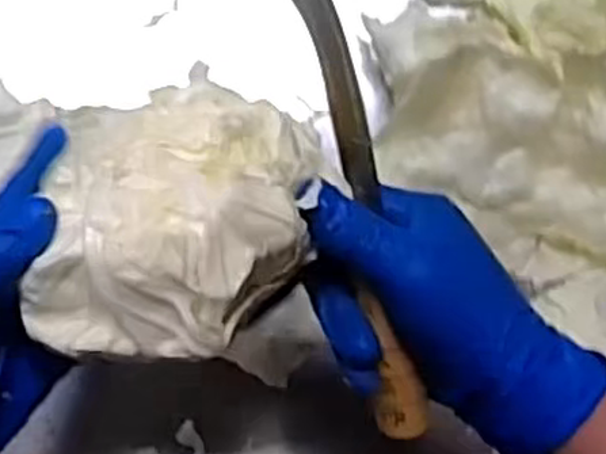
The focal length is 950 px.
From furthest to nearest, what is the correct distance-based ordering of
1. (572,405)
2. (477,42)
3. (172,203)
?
(477,42) → (572,405) → (172,203)

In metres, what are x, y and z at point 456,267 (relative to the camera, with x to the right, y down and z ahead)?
(0.059, 0.016, 0.380)

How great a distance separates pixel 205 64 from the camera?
57.5 cm

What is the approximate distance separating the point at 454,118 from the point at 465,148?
18 millimetres

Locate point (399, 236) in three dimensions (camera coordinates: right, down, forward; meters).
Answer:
(0.037, 0.004, 0.376)

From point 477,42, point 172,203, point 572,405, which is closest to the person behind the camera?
point 172,203

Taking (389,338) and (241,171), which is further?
(389,338)

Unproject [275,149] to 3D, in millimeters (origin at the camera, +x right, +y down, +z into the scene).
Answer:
(-11, -30, 369)

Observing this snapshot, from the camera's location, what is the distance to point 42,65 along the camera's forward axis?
0.567 m

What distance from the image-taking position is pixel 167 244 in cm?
33.6

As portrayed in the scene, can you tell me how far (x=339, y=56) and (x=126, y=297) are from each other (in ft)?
0.399

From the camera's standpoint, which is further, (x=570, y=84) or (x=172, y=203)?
(x=570, y=84)

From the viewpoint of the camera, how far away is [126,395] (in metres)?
0.686

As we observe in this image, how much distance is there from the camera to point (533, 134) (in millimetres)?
533

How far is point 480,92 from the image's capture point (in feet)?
1.741

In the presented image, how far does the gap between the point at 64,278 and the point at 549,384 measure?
0.191 m

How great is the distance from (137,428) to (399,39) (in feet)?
1.144

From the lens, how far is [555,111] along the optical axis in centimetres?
53.0

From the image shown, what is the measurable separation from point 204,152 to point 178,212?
32mm

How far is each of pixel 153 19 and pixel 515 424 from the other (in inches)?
13.14

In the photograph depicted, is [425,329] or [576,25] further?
[576,25]

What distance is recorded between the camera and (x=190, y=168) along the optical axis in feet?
1.163

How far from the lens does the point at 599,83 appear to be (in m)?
0.522
